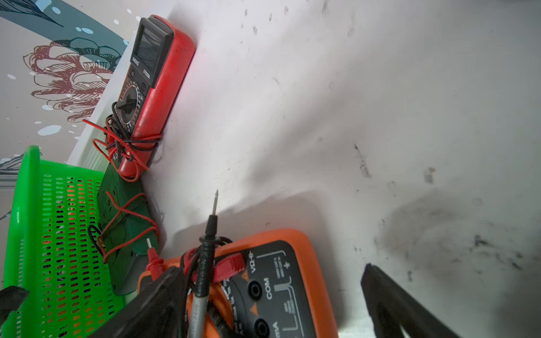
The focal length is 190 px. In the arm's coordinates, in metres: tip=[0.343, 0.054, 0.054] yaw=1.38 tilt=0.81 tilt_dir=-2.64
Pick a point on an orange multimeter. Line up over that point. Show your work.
Orange multimeter: pixel (273, 300)
Spot straight below the gripper: (290, 264)
Error right in the picture ≈ -0.010 m
Error up in the picture ≈ -0.020 m
Picture right, in the arm's axes = (cos(yaw), sin(yaw)) = (cos(1.38), sin(1.38)) = (0.190, 0.982)
Picture up, in the arm's axes = (-sin(yaw), cos(yaw)) = (-0.982, 0.190)
Move = error right · picture right + error up · picture up = -0.010 · (0.190, 0.982) + (-0.020) · (-0.982, 0.190) = (0.018, -0.014) m
Target = tip + move = (0.343, 0.054) + (0.018, -0.014) = (0.361, 0.040) m
Distance to move = √(0.018² + (-0.014)²) = 0.023 m
Lined up to begin with (within 0.02 m)? 0.023 ≥ 0.02, so no
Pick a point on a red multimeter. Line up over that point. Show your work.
Red multimeter: pixel (164, 48)
Spot straight below the gripper: (290, 264)
Error right in the picture ≈ -0.150 m
Error up in the picture ≈ 0.183 m
Picture right, in the arm's axes = (cos(yaw), sin(yaw)) = (cos(1.38), sin(1.38)) = (0.190, 0.982)
Picture up, in the arm's axes = (-sin(yaw), cos(yaw)) = (-0.982, 0.190)
Move = error right · picture right + error up · picture up = -0.150 · (0.190, 0.982) + 0.183 · (-0.982, 0.190) = (-0.208, -0.113) m
Target = tip + move = (0.343, 0.054) + (-0.208, -0.113) = (0.135, -0.059) m
Distance to move = √((-0.208)² + (-0.113)²) = 0.237 m
Lined up to begin with (within 0.02 m)? 0.237 ≥ 0.02, so no
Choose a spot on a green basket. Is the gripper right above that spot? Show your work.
Green basket: pixel (55, 265)
Spot straight below the gripper: (290, 264)
Error right in the picture ≈ -0.303 m
Error up in the picture ≈ -0.047 m
Picture right, in the arm's axes = (cos(yaw), sin(yaw)) = (cos(1.38), sin(1.38)) = (0.190, 0.982)
Picture up, in the arm's axes = (-sin(yaw), cos(yaw)) = (-0.982, 0.190)
Move = error right · picture right + error up · picture up = -0.303 · (0.190, 0.982) + (-0.047) · (-0.982, 0.190) = (-0.011, -0.306) m
Target = tip + move = (0.343, 0.054) + (-0.011, -0.306) = (0.332, -0.252) m
Distance to move = √((-0.011)² + (-0.306)²) = 0.306 m
Lined up (within 0.02 m)? 0.306 ≥ 0.02, so no
